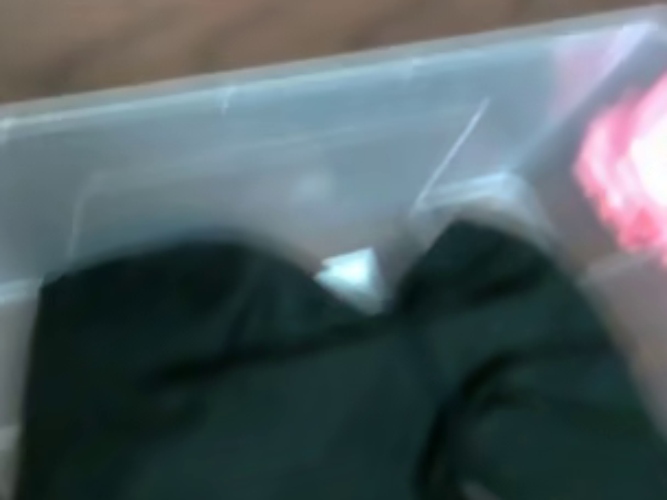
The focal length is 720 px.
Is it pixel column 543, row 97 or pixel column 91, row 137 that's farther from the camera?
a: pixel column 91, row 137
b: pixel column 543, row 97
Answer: b
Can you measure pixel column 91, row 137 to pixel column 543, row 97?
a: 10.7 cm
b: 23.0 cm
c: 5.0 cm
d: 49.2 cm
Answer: b
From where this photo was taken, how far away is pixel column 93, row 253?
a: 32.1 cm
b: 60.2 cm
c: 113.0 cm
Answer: a
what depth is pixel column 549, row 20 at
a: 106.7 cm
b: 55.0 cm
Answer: b
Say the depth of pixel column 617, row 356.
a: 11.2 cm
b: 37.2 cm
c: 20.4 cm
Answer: b
